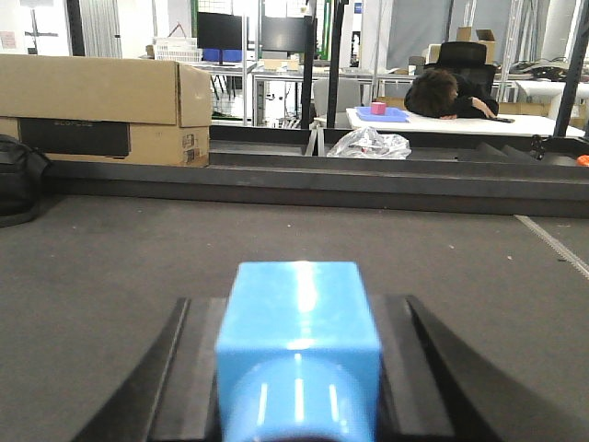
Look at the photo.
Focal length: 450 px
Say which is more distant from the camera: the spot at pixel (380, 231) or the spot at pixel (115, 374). the spot at pixel (380, 231)
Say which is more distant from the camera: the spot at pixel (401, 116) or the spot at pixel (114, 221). the spot at pixel (401, 116)
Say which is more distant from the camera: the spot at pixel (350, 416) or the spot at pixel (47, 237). the spot at pixel (47, 237)
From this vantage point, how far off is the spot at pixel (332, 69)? approx. 1834 mm
